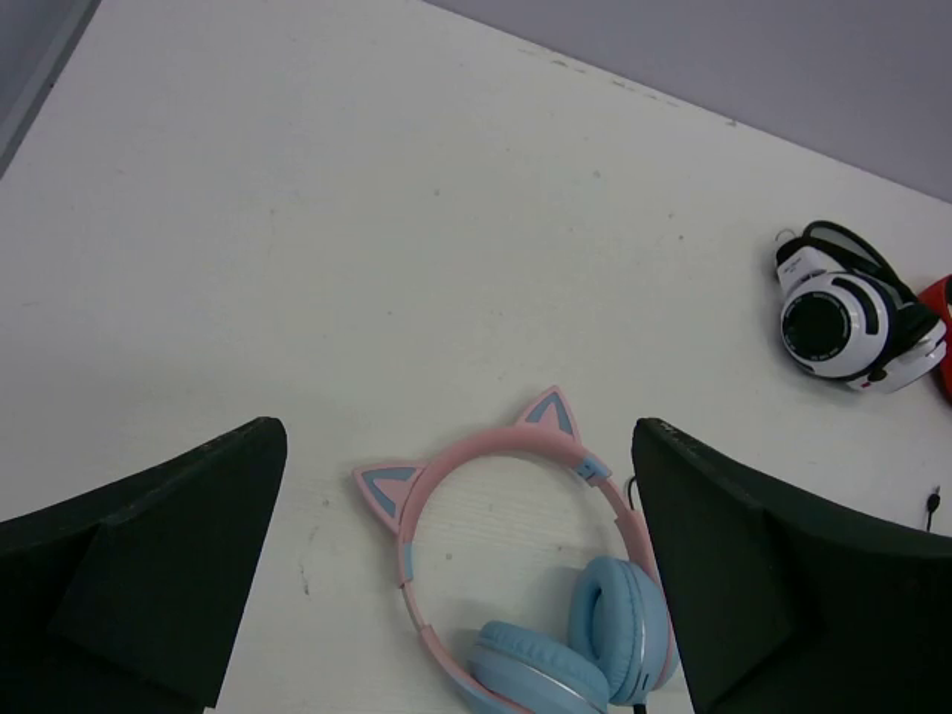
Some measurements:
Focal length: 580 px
left or right the pink headband = left
fingertip distance (the cat ear at 551,412) = 31.1 centimetres
the pink headband depth from viewpoint = 39.1 centimetres
